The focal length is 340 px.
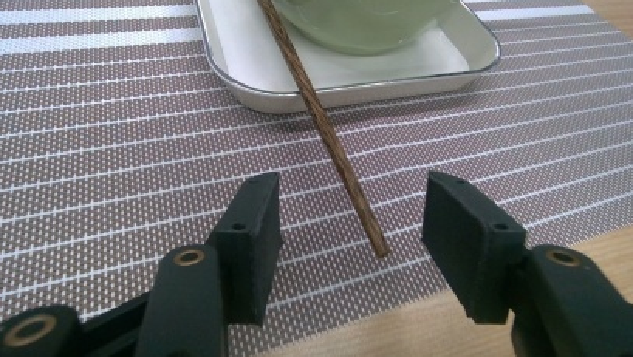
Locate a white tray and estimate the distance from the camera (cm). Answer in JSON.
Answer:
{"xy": [245, 64], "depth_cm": 16.6}

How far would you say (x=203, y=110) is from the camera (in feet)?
0.49

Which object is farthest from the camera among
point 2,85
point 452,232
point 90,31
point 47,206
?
point 90,31

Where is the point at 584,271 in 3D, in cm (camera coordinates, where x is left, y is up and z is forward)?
(-5.0, -1.7, 6.2)

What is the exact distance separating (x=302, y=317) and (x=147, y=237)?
60 mm

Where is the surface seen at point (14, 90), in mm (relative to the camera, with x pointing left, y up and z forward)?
(127, 37, 141)

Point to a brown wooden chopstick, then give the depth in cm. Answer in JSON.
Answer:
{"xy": [330, 133], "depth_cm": 10.5}

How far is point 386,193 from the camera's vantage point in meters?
0.14

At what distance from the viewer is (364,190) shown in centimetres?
13.9

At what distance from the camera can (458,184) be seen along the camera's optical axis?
0.09 meters

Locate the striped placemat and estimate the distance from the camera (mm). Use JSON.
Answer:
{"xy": [106, 149], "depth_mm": 132}

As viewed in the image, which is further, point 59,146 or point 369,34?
point 369,34

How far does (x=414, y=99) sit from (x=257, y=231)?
0.429 ft

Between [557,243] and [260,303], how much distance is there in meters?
0.13

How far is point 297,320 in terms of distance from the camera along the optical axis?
0.355 feet

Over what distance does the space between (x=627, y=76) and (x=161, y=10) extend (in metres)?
0.29

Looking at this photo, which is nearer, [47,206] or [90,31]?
[47,206]

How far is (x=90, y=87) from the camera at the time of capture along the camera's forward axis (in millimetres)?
148

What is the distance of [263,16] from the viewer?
18.9 centimetres

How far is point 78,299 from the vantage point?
102 mm
